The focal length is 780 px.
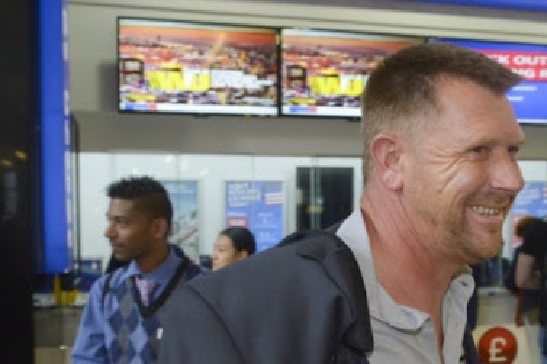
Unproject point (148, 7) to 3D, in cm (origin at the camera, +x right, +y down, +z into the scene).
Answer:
(-96, -135, 642)

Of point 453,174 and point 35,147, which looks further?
point 35,147

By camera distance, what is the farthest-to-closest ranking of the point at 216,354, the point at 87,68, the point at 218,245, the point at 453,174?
the point at 87,68 → the point at 218,245 → the point at 453,174 → the point at 216,354

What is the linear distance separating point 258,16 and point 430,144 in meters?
5.55

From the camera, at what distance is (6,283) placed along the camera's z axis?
14.4ft

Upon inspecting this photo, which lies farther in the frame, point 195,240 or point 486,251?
point 195,240

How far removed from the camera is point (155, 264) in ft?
9.91

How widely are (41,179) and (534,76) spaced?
14.7 ft

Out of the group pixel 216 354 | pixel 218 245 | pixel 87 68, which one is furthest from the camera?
pixel 87 68

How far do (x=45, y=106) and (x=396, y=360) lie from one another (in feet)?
12.0

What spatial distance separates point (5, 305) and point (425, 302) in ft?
11.7

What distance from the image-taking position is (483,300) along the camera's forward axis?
643cm

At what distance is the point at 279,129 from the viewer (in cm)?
668

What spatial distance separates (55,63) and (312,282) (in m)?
3.77

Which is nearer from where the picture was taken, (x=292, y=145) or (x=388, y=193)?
(x=388, y=193)

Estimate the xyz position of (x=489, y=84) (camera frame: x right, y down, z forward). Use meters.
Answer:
(0.35, -0.16, 1.24)

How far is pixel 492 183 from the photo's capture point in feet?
3.94

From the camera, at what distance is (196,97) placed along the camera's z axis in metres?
6.26

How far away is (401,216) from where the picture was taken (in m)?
1.26

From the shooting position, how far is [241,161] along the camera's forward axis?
6.71m

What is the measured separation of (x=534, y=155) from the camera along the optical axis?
711 cm

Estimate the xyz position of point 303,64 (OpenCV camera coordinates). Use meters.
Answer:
(0.26, -0.95, 6.47)

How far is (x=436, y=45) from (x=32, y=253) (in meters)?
3.56
